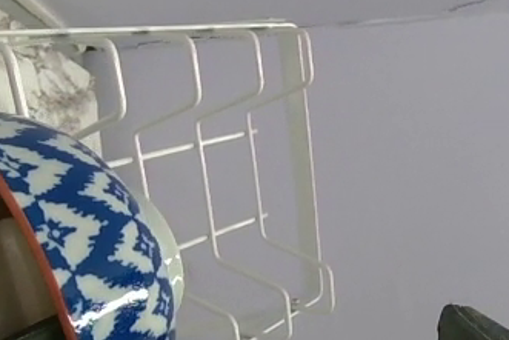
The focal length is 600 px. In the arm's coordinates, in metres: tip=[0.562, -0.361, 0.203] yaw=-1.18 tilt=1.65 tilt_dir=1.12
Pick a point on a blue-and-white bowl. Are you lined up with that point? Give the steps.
Blue-and-white bowl: at (93, 242)
Spot straight below the gripper: (160, 330)
Offset right in the image ≈ -0.025 m
Offset up in the image ≈ -0.011 m, after correcting for the viewing angle (in raw pixels, the point is above the landing spot)
Image right, in the arm's axes = (cos(yaw), sin(yaw)) = (cos(-1.18), sin(-1.18)) = (0.381, -0.925)
Image up, in the arm's axes = (-sin(yaw), cos(yaw)) = (0.925, 0.381)
Move = offset right × image right + offset up × image up = -0.025 × (0.381, -0.925) + (-0.011) × (0.925, 0.381) = (-0.020, 0.019) m
New position = tip + move = (0.562, -0.361) + (-0.020, 0.019) = (0.542, -0.342) m
Distance to move = √((-0.020)² + 0.019²) = 0.028 m
Lined up (within 0.02 m)? 0.028 ≥ 0.02, so no
